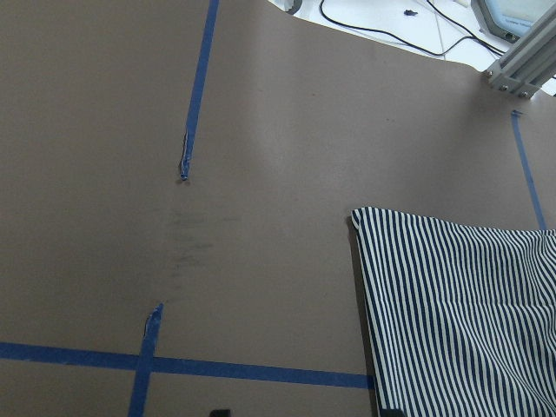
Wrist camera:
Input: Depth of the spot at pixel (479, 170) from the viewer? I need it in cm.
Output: Approx. 46.3 cm
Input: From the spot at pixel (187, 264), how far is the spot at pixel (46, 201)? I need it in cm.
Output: Approx. 11.6 cm
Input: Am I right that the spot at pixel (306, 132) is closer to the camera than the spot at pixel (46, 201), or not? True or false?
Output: False
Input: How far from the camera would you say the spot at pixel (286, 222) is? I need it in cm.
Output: Approx. 36.1 cm
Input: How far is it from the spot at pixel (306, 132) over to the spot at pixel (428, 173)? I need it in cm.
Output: Approx. 14.2 cm
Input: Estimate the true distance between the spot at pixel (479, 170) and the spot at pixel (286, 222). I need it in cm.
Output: Approx. 25.2 cm
